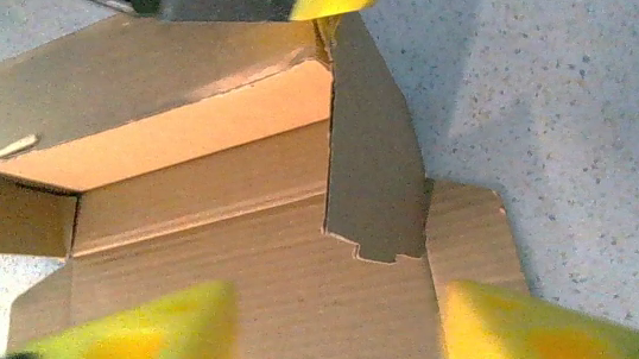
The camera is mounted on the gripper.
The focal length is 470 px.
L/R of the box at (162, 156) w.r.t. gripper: left
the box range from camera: 328 mm
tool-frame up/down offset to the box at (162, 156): down 89 mm
